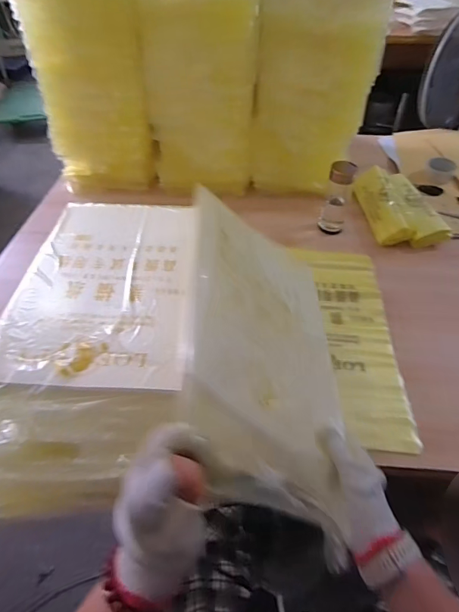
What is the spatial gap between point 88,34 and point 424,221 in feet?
3.026

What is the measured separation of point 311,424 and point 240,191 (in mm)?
817

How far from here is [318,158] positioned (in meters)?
1.044

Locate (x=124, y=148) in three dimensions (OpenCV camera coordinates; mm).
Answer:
(-302, -454, 1052)

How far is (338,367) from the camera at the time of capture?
0.750 m

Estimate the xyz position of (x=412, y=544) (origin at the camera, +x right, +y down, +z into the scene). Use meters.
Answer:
(0.193, 0.247, 0.433)

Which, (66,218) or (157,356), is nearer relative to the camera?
(157,356)

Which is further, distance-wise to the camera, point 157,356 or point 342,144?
point 342,144

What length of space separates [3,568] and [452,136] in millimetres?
1960

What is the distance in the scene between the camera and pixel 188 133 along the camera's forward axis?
3.350ft

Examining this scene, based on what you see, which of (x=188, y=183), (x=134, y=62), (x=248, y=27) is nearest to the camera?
(x=248, y=27)

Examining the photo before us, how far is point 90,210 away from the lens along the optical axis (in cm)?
70.6

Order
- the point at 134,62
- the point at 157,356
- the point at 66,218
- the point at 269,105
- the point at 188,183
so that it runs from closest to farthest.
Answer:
the point at 157,356, the point at 66,218, the point at 134,62, the point at 269,105, the point at 188,183

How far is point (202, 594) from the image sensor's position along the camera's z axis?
55.6 centimetres

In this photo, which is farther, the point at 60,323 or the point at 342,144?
the point at 342,144

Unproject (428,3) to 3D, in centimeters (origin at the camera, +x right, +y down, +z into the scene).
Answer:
(119.4, -181.0, 207.2)

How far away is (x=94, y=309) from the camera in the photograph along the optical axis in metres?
0.555

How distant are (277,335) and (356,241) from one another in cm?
61.9

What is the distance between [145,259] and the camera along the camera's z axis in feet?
2.039

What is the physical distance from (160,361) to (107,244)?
0.855ft

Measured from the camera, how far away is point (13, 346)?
1.669 feet

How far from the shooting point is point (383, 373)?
73.6cm

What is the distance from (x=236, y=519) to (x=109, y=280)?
0.417m
